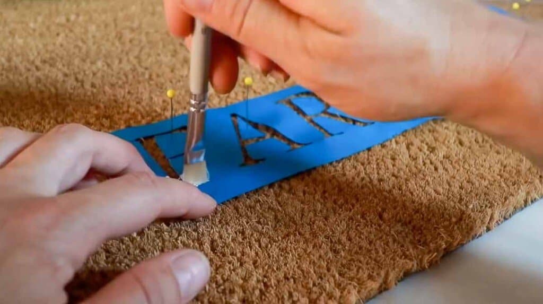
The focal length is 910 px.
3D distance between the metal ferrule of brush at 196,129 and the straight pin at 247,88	0.097 m
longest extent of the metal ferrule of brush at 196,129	0.036 m
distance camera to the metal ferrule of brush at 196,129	0.473 m
